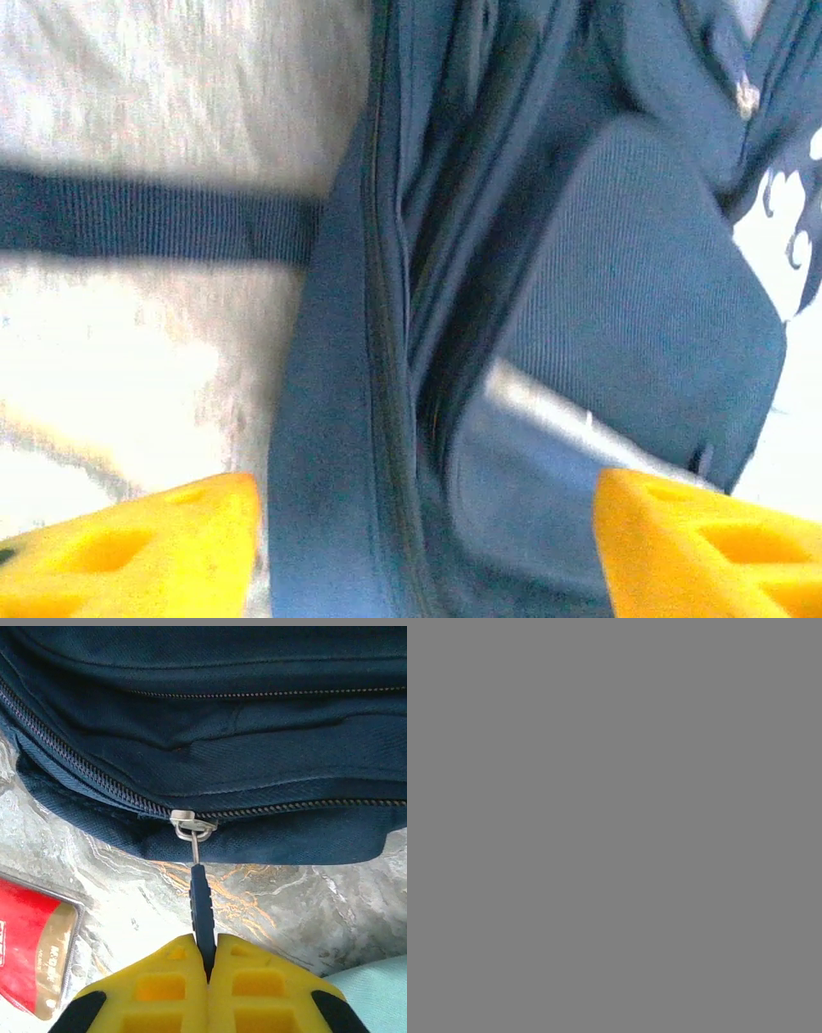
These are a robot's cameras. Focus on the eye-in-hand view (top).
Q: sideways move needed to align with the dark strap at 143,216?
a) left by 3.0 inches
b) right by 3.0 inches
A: a
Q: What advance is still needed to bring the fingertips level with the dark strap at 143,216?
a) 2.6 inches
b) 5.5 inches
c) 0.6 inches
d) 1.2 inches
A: a
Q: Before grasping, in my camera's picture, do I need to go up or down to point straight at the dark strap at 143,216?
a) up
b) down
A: a
